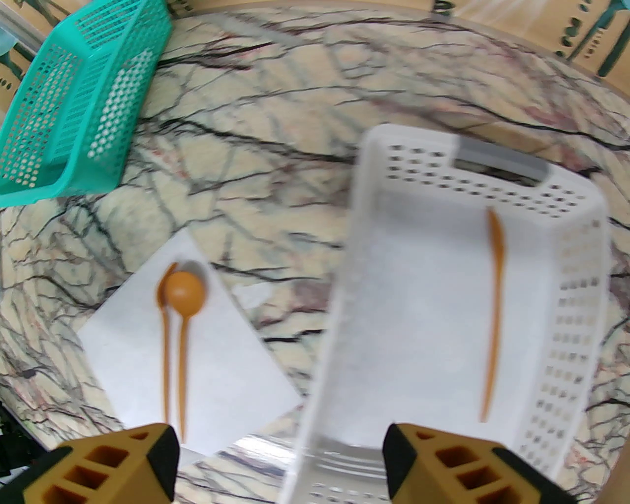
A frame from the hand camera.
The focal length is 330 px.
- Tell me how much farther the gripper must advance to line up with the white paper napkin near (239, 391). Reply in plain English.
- 0.135 metres from the fingertips.
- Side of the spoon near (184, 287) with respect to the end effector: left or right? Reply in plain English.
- Easy: left.
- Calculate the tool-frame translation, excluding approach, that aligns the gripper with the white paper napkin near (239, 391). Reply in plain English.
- Shift 0.042 metres to the left and 0.152 metres down.
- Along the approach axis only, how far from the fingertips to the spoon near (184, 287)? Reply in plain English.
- Roughly 0.184 metres.
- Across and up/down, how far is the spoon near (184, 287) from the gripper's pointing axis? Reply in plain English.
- To line the gripper up with the spoon near (184, 287) in its own frame, it should move 0.091 metres to the left and 0.072 metres down.
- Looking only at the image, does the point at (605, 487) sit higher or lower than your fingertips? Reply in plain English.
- In the image, the point at (605, 487) appears lower than the fingertips.
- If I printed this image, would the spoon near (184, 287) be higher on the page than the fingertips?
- Yes.
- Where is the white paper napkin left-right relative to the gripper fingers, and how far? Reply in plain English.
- 0.042 metres to the left, approximately.
